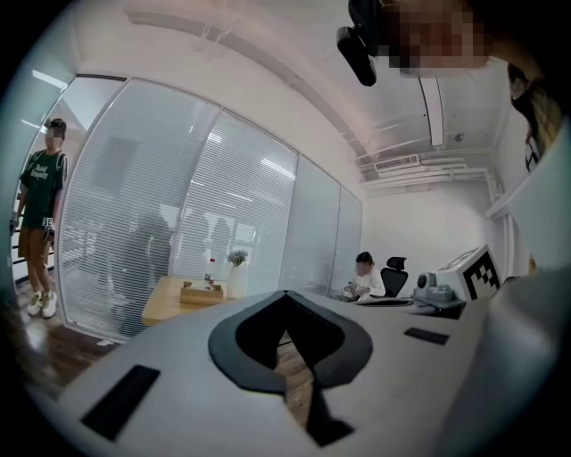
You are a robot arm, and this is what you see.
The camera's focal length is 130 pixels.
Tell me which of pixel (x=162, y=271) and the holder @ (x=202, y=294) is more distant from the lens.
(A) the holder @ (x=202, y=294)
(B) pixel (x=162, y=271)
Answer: B
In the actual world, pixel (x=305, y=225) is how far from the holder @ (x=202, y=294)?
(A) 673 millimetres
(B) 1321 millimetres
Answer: B
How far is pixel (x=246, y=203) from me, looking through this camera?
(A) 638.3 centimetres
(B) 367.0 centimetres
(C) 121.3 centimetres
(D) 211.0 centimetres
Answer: C
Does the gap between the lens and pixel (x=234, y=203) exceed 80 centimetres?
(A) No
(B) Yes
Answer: B
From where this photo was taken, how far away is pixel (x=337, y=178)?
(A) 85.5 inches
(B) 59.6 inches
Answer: A
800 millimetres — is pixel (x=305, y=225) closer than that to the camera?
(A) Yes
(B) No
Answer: B
